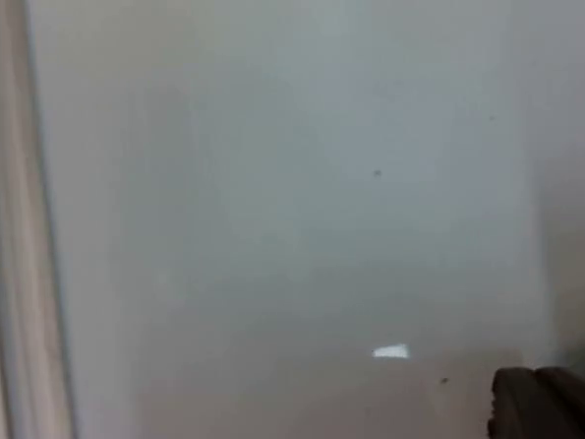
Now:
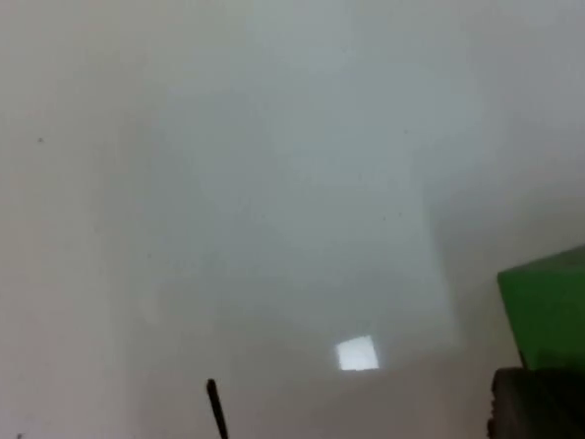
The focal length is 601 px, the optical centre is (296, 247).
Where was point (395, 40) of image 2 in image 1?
out of view
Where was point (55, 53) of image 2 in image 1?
[483, 36]
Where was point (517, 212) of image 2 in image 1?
out of view
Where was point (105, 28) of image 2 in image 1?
[526, 18]
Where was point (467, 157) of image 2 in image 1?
out of view
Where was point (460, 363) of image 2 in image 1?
out of view
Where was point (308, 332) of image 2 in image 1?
out of view
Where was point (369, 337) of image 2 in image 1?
out of view
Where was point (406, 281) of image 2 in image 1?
out of view
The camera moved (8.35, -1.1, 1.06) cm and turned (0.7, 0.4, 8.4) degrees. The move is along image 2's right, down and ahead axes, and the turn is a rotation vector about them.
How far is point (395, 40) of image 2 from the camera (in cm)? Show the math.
In image 1: out of view, so can't triangulate
Depth by eye ≈ 14.1 cm
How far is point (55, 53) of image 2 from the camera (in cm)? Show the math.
In image 1: (483, 36)
Lens distortion: small
Corrected for the turn = (483, 36) rotated by (-0.7, -0.4, -8.4) degrees = (446, 20)
Parallax in x = 446 - 55 = 391 px
Pixels from centre = 446 - 296 = 150 px
Depth = (focal length · move right - pixels from centre · move ahead) / parallax = (601 · 8.35 - 150 · 1.06) / 391 = (5018.35 - 159) / 391 = 4859.35 / 391 = 12.4 cm
